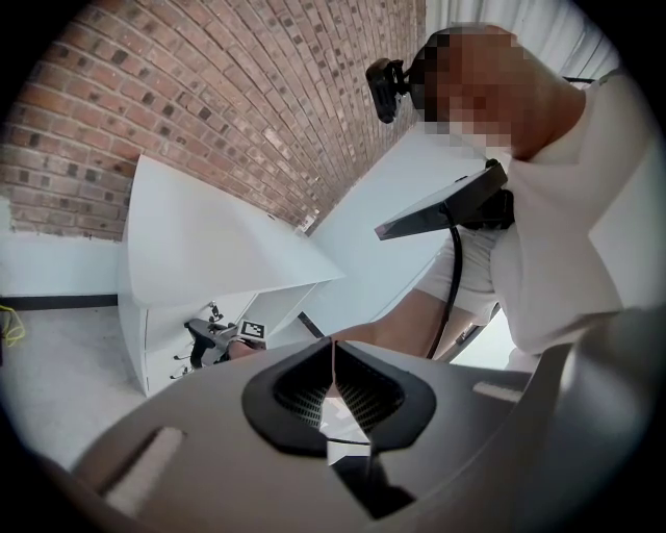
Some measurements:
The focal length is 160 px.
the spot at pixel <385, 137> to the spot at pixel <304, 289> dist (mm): 1621
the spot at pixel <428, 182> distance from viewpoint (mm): 1389
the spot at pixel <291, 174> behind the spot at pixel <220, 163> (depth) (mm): 372
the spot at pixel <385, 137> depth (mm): 1270
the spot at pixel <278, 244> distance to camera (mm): 668
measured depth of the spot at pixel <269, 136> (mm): 605
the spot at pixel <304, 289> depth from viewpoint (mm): 1005
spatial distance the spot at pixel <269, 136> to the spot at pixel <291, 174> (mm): 309
